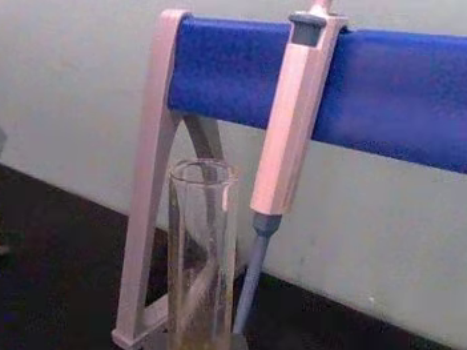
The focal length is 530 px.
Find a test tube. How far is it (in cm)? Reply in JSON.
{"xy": [196, 342], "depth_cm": 12.8}
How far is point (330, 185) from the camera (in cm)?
46.9
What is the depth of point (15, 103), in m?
0.779
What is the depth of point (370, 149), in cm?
29.8
